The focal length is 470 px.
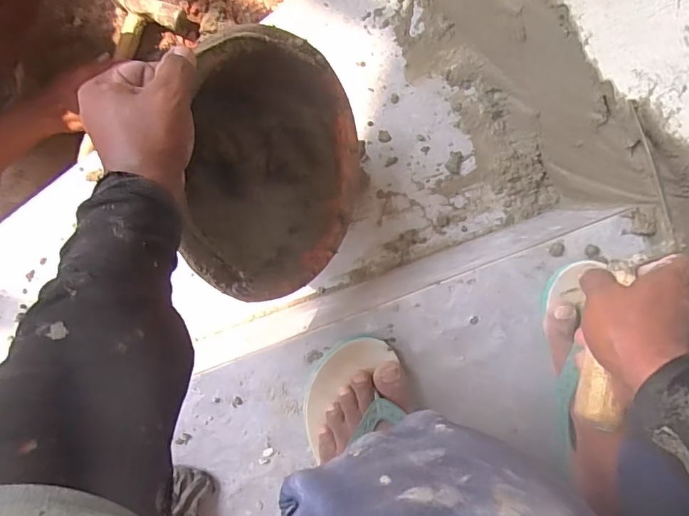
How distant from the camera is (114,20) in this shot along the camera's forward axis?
79.3 centimetres

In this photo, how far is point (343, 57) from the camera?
0.642 m

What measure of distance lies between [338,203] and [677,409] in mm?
381

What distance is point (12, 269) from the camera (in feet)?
2.008

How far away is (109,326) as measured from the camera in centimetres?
24.2

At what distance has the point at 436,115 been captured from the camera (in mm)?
659

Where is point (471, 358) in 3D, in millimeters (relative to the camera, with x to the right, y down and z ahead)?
(142, 113, 521)

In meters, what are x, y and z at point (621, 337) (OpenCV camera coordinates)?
(0.188, 0.054, 0.317)

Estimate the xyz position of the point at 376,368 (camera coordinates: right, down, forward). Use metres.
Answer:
(0.033, 0.114, 0.481)

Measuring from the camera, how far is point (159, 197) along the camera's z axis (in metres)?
0.313

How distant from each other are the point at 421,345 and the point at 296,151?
264mm

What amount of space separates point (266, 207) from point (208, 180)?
0.075m

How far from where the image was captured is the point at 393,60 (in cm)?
65.1

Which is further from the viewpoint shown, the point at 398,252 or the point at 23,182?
the point at 23,182

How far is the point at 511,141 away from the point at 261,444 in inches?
20.48

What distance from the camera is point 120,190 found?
296mm

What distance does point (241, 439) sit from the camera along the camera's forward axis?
1.603 feet

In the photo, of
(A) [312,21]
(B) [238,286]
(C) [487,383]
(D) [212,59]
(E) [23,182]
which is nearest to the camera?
(D) [212,59]

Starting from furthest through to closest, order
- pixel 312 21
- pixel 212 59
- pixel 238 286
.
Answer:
pixel 312 21 > pixel 238 286 > pixel 212 59

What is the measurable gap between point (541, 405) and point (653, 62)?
14.48 inches

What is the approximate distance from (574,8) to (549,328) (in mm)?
332

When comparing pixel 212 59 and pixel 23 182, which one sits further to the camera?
pixel 23 182
